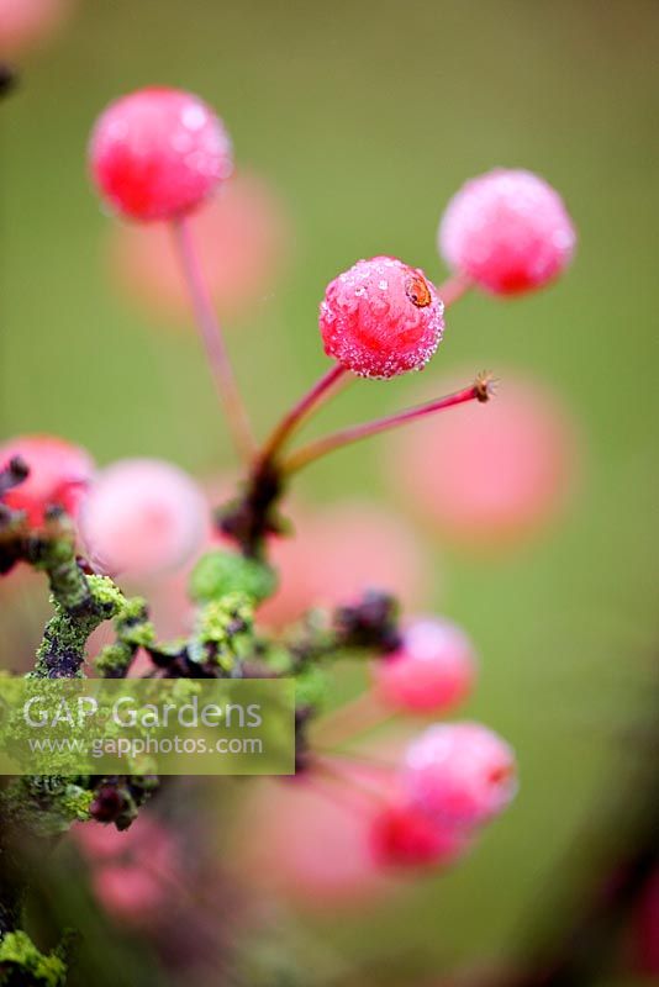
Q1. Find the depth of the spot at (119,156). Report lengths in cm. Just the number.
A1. 11.6

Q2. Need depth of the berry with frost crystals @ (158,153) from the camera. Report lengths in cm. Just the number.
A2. 11.4

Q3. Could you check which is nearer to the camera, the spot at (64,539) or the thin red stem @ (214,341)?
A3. spot at (64,539)

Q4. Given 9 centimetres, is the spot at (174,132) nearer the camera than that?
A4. No

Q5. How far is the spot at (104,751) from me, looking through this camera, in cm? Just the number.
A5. 9.6

